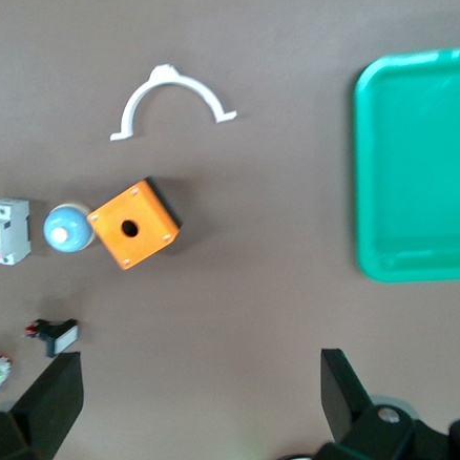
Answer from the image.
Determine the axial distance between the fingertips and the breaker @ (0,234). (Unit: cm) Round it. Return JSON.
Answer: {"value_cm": 32}
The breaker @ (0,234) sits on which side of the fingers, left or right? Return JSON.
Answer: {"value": "left"}
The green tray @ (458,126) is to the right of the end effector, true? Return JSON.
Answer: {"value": true}
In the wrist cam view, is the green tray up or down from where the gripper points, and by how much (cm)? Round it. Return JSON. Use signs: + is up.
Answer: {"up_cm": 12}
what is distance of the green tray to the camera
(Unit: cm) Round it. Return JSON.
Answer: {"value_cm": 47}
